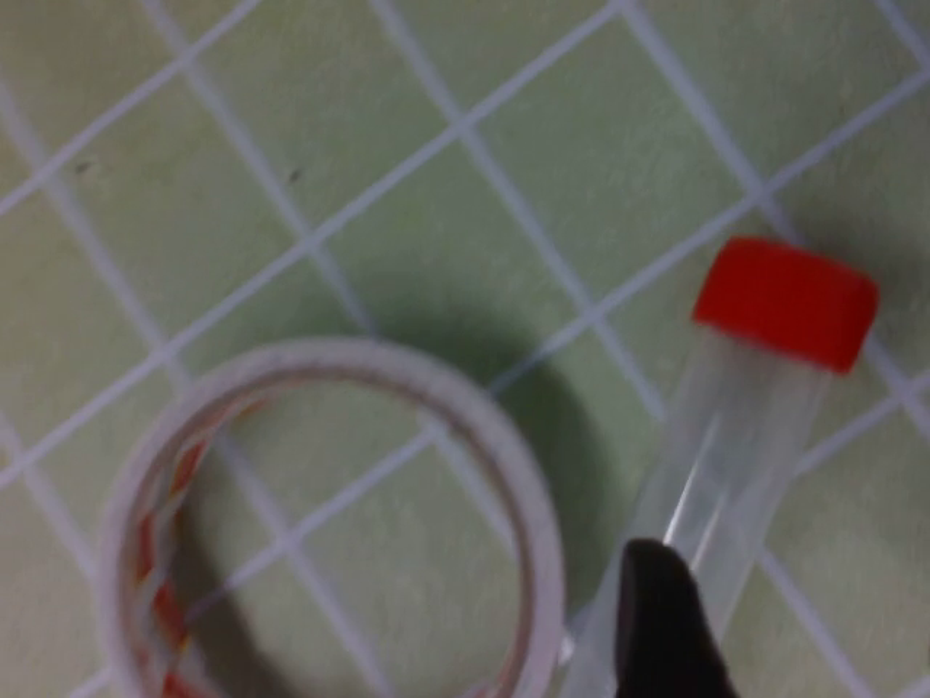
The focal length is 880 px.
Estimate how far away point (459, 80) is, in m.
0.202
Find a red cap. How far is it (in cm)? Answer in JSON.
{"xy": [779, 297], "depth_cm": 16.3}
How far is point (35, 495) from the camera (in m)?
0.210
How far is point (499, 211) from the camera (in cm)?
20.0
